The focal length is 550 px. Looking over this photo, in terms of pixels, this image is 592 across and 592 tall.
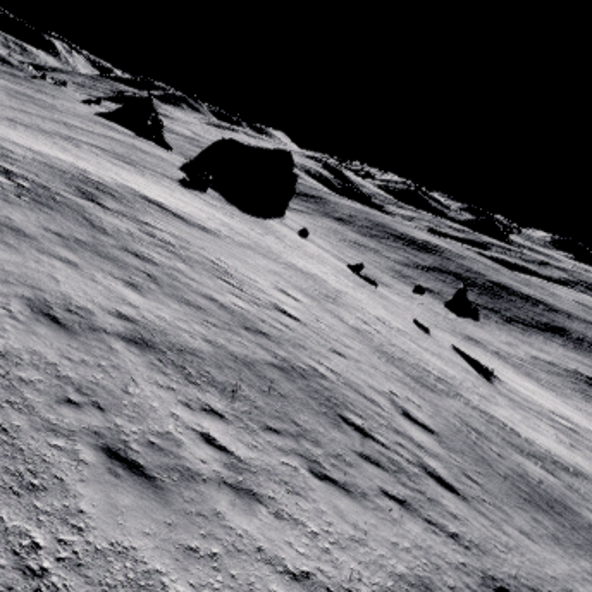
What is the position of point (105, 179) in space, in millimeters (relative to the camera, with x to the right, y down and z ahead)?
(-9627, -5749, 27756)

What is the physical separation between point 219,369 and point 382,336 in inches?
548

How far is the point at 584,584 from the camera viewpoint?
39.9 ft

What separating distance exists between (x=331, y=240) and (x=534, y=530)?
72539 millimetres

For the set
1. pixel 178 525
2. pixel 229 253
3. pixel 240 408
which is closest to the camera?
pixel 178 525

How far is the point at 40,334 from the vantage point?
28.6 feet

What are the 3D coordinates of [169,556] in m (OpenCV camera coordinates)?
(-1.37, 2.85, 5.53)

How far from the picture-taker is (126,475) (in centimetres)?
646

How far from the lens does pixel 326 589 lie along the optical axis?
652 cm

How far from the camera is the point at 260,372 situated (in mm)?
12343

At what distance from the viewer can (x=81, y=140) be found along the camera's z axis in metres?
45.3

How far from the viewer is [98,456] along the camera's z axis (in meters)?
6.53

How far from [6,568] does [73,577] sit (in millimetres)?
633

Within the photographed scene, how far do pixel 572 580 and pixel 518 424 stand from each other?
11.3 metres

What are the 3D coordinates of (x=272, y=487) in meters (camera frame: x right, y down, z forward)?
(-0.35, 2.93, 8.14)

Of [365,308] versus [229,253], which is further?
[365,308]

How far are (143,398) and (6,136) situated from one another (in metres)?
25.2

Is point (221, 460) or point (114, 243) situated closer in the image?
point (221, 460)

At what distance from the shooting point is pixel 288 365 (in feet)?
44.7

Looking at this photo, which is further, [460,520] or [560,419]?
[560,419]

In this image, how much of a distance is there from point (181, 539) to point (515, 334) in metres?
78.8

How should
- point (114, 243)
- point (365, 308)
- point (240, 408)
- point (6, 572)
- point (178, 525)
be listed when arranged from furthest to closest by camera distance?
1. point (365, 308)
2. point (114, 243)
3. point (240, 408)
4. point (178, 525)
5. point (6, 572)

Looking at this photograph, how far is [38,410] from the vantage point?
22.3 feet
